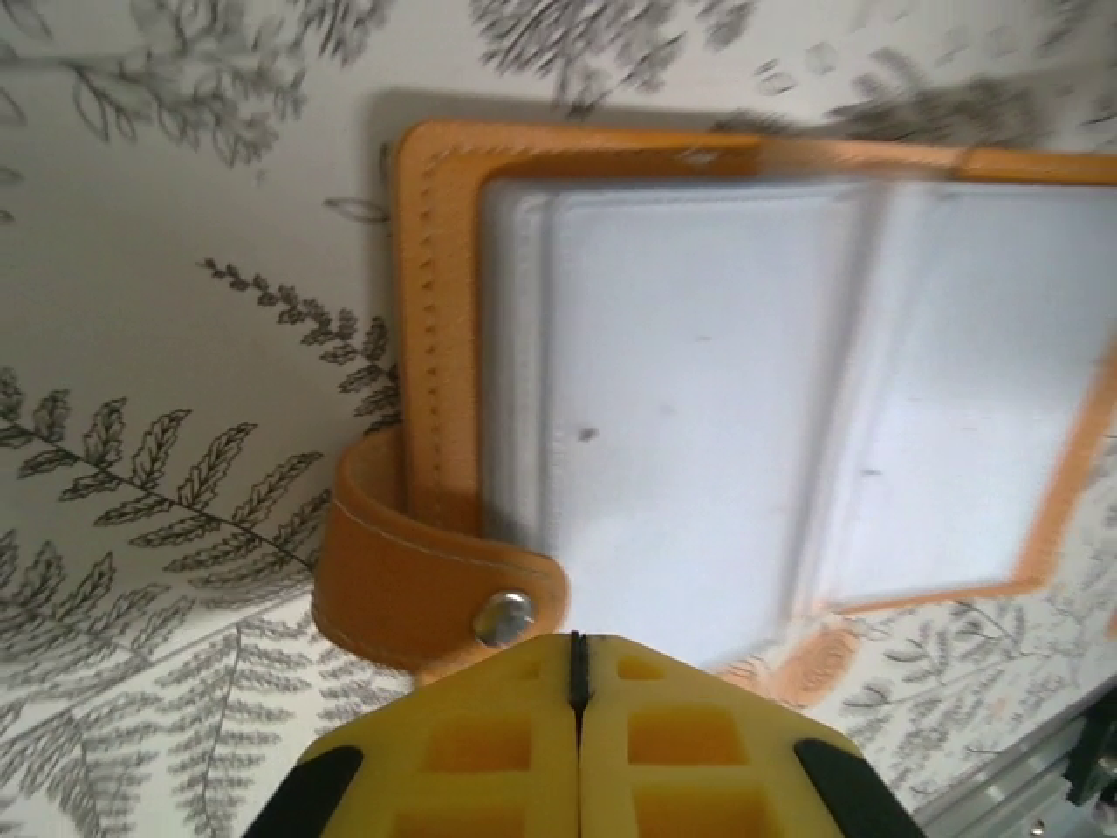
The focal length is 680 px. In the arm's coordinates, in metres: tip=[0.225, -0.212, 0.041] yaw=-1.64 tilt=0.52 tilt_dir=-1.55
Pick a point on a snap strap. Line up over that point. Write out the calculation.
Snap strap: pixel (437, 592)
Where the gripper would land: (490, 561)
Error right in the picture ≈ -0.015 m
Error up in the picture ≈ 0.014 m (as if seen from straight overhead; perspective puts the point's pixel below the landing spot)
Picture right, in the arm's axes = (cos(yaw), sin(yaw)) = (cos(-1.64), sin(-1.64)) = (-0.069, -0.998)
Picture up, in the arm's axes = (-sin(yaw), cos(yaw)) = (0.998, -0.069)
Move = error right * picture right + error up * picture up = -0.015 * (-0.069, -0.998) + 0.014 * (0.998, -0.069) = (0.015, 0.014) m
Target = tip + move = (0.225, -0.212) + (0.015, 0.014) = (0.240, -0.198) m
Length of the move = sqrt(0.015^2 + 0.014^2) = 0.021 m
Lined up already (within 0.02 m)? 0.021 >= 0.02, so no
